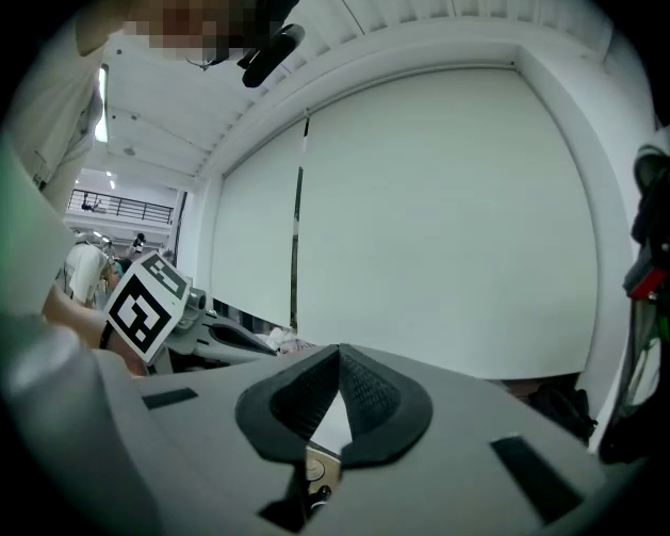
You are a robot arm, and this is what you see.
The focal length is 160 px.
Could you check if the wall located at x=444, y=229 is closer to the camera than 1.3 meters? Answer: yes
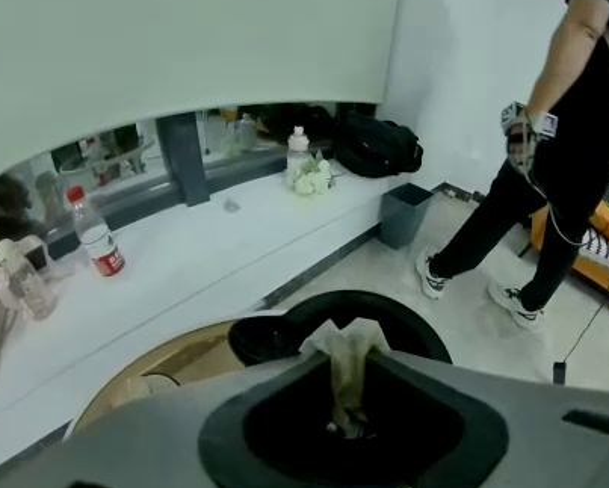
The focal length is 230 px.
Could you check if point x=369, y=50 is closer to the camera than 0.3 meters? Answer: no
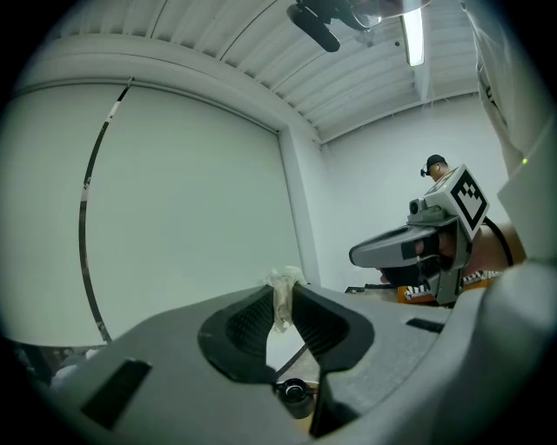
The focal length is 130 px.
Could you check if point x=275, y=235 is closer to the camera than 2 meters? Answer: yes
